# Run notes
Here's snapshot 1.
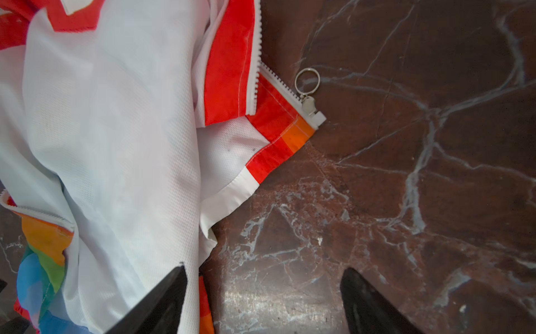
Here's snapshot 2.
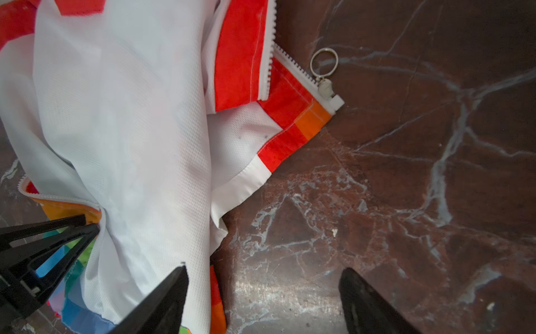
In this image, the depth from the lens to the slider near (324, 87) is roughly 5.6 in.
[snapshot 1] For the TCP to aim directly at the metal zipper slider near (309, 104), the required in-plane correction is 1.6 in to the right and 2.5 in up.
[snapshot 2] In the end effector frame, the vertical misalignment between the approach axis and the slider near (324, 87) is 2.9 in up.
